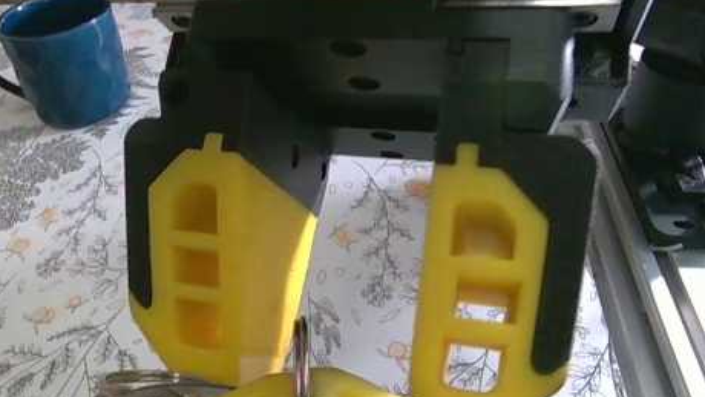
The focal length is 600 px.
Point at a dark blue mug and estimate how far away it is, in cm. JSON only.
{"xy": [60, 37], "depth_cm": 43.4}
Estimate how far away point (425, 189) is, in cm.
39.9
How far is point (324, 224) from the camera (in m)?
0.380
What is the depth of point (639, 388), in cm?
28.0
